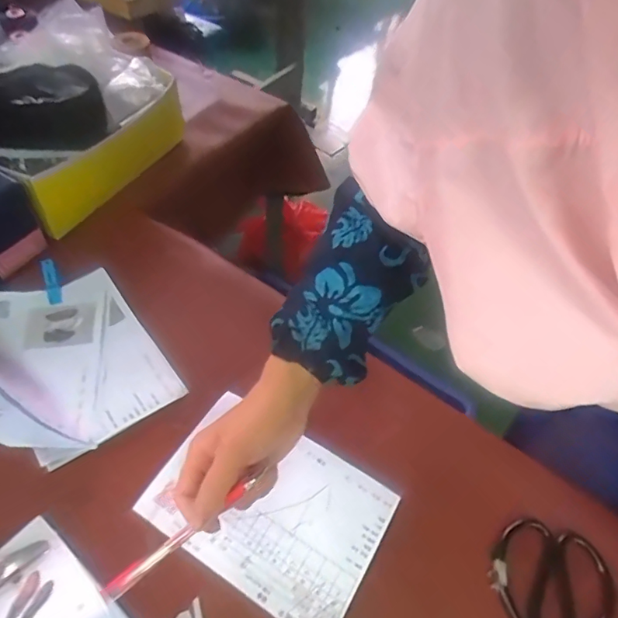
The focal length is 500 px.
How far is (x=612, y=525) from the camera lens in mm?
499

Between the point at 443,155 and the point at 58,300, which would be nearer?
the point at 443,155

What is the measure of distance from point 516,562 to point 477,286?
0.987 ft

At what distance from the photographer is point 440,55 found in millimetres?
262

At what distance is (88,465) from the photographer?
0.567 m

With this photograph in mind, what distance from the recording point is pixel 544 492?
524 millimetres

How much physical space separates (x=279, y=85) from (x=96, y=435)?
191.9 cm

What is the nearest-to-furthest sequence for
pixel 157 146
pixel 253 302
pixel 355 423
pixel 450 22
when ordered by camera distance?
1. pixel 450 22
2. pixel 355 423
3. pixel 253 302
4. pixel 157 146

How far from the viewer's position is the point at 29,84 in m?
0.707

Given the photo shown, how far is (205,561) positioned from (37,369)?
10.94 inches

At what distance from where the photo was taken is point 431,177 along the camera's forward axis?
316mm

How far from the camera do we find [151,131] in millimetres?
767

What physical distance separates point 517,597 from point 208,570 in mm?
273

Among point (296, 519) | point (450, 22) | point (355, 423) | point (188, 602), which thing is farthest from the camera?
point (355, 423)

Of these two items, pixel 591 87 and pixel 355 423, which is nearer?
pixel 591 87

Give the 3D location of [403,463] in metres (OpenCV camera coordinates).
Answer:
(0.100, 0.163, 0.539)

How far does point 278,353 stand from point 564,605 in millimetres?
335

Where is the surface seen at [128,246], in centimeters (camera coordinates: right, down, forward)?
(-24.1, -8.4, 66.7)

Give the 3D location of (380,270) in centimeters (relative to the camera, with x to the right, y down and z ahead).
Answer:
(6.2, -3.4, 43.8)

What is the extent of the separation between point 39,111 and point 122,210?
0.163 metres

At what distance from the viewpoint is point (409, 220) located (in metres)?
0.350

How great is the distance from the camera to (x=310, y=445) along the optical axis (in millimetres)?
515

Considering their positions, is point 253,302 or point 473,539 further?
point 253,302
